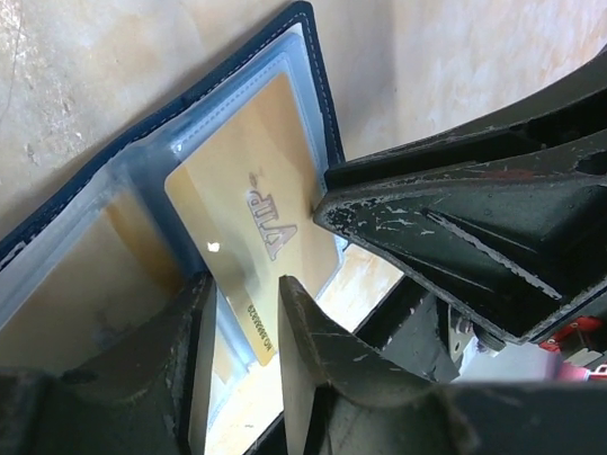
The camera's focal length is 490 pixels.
Where along the depth axis is the surface at [221, 351], counting from the camera? [millimetres] Tell me briefly.
Estimated at 164 millimeters.

Can you measure the surface at [601, 216] to the surface at [56, 219]? [millimetres] Tell me briefly.
Estimated: 150 millimeters.

Please give distance of the surface at [571, 41] from the surface at [324, 322]. [millimetres] Tell me briefly.
Estimated: 379 millimeters.

Between the surface at [104, 149] and the surface at [571, 41], which is at greater depth? Answer in a sentence.
The surface at [571, 41], it's more distant.

If you stretched a string from the surface at [104, 149] straight to the surface at [221, 351], how long would it be? [millimetres] Tell me briefly.
Just about 81 millimeters.

Tell me if the surface at [601, 216] is nearer to the camera than 60 millimeters.
no

